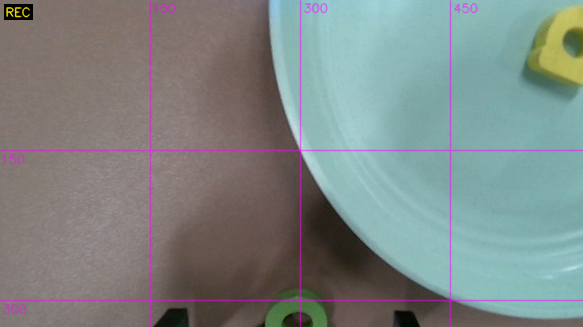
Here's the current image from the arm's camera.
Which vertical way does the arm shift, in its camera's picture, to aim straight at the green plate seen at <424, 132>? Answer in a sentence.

It has to go up to point at the green plate seen at <424, 132>.

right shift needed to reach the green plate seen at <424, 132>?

Yes

